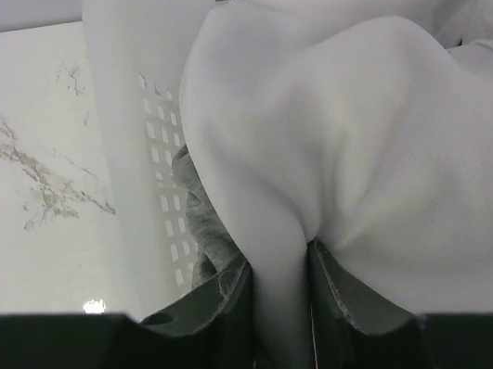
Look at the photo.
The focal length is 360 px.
Centring the white plastic lattice basket at (x=142, y=19) horizontally in the photo means moving it to the right.
In the frame, the white plastic lattice basket at (x=142, y=19) relative to the white fabric at (x=431, y=160) is on the left.
The way the white plastic lattice basket at (x=142, y=19) must go, vertically in the frame, to land at the white fabric at (x=431, y=160) is down.
